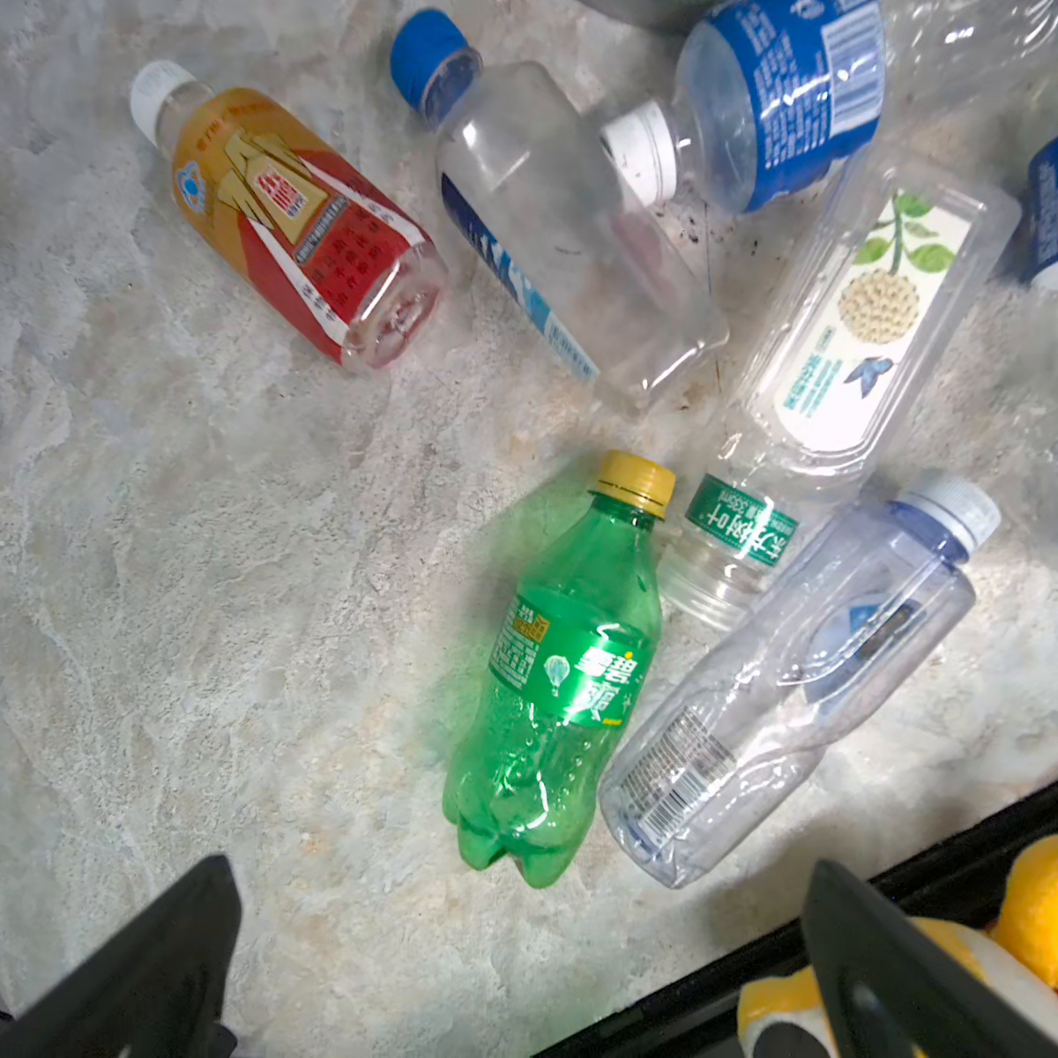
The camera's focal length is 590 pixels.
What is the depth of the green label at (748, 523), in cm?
21.2
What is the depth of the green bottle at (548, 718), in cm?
20.9
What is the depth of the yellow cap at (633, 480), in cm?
22.0
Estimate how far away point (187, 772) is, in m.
0.295
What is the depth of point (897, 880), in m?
0.269
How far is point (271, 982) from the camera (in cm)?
29.9
